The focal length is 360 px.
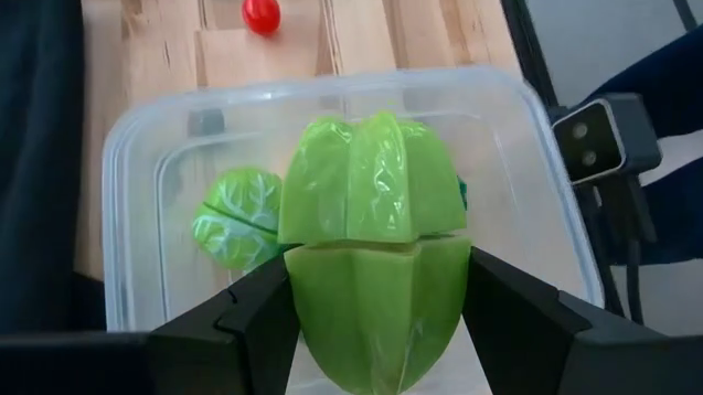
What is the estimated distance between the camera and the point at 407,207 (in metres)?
0.079

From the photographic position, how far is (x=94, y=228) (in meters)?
0.198

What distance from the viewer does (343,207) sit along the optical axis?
85 millimetres

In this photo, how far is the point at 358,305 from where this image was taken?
0.278 feet

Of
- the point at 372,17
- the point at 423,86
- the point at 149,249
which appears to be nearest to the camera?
the point at 149,249

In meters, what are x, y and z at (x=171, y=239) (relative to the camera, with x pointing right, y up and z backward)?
(-0.102, -0.024, -0.202)

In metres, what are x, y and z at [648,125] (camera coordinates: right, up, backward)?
(0.167, 0.041, -0.198)

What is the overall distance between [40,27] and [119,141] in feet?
0.509

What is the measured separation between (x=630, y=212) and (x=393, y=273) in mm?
202

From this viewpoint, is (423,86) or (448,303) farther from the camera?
(423,86)

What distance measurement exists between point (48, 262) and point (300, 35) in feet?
0.642

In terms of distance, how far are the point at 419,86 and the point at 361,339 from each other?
10.6cm

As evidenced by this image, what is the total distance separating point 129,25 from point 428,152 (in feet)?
0.776

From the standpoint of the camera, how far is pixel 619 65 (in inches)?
53.52

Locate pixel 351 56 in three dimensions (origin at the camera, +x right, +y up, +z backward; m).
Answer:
(0.000, 0.097, -0.247)

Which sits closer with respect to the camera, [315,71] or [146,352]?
[146,352]

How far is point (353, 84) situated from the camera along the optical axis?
0.143 metres

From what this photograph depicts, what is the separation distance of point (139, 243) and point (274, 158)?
4.25 inches

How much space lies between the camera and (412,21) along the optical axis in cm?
26.0

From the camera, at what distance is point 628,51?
138.3 centimetres

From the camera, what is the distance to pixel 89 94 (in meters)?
0.215

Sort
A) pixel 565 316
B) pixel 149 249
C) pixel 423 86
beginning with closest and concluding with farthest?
1. pixel 565 316
2. pixel 149 249
3. pixel 423 86

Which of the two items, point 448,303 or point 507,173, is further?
point 507,173
